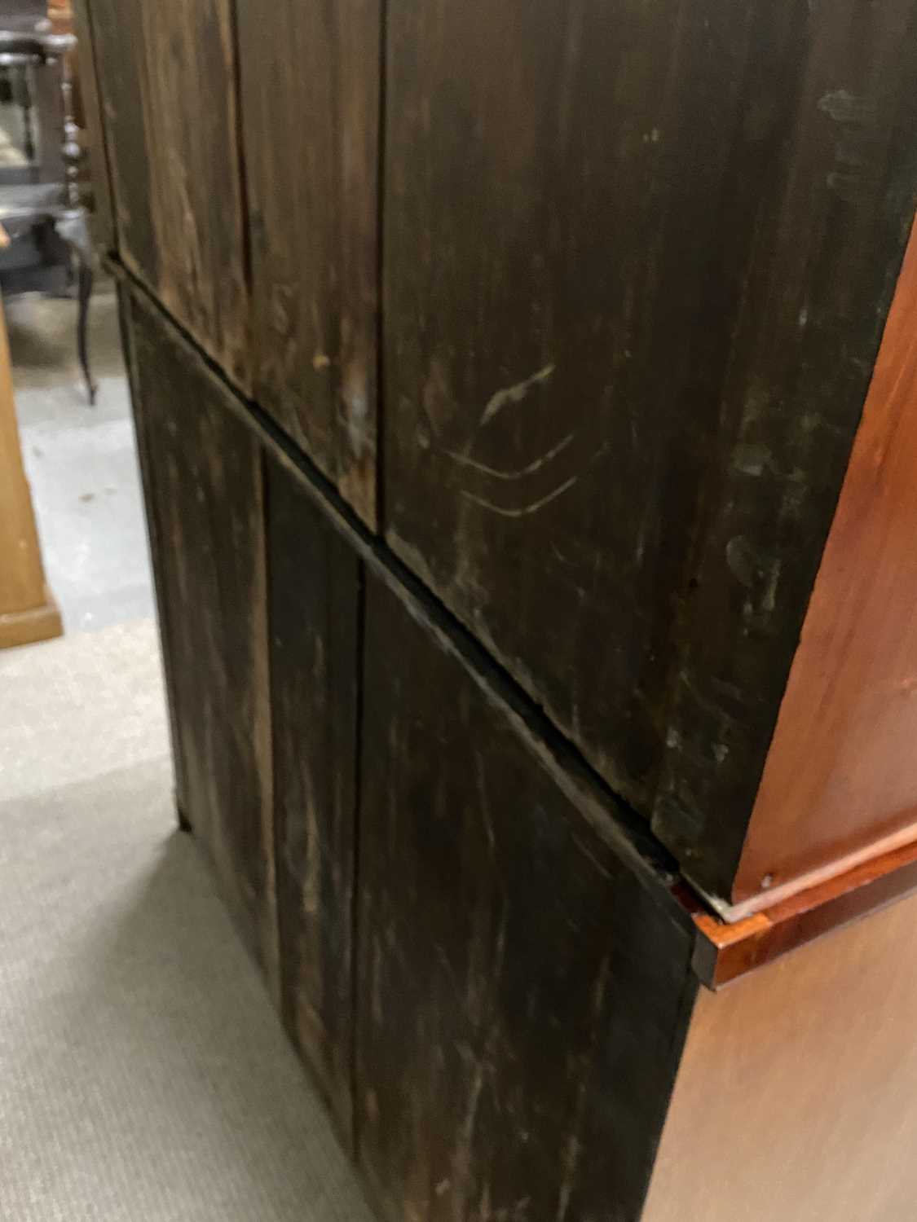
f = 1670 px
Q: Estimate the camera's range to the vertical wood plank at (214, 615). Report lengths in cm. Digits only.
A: 197.7
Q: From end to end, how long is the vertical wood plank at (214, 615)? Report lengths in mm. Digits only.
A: 830
